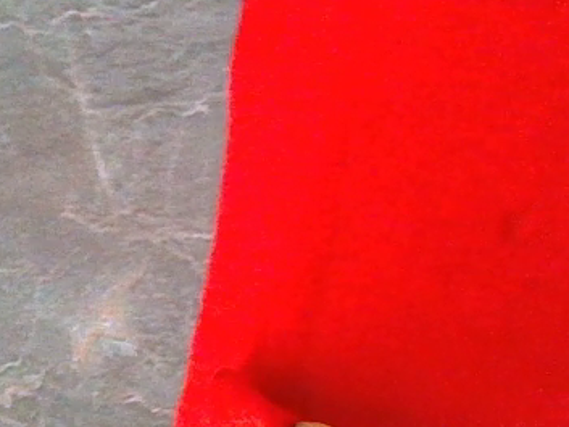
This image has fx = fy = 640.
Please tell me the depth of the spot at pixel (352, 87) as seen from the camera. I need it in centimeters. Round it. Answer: 9 centimeters
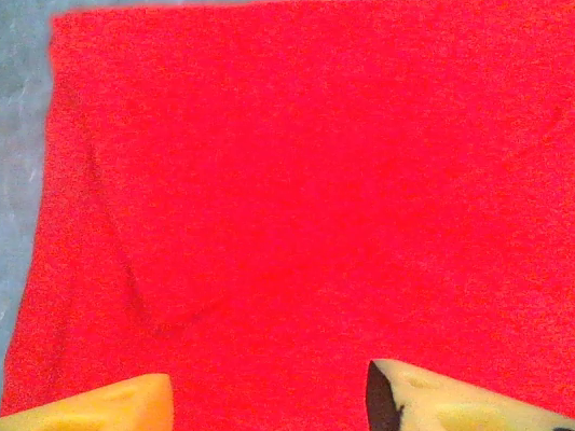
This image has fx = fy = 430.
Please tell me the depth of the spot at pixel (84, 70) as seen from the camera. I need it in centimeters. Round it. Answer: 17 centimeters
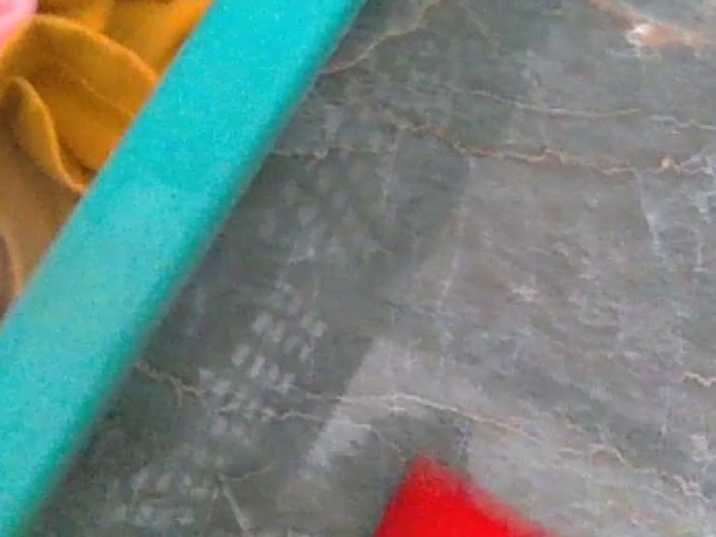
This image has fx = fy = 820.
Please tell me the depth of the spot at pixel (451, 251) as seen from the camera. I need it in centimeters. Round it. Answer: 19 centimeters
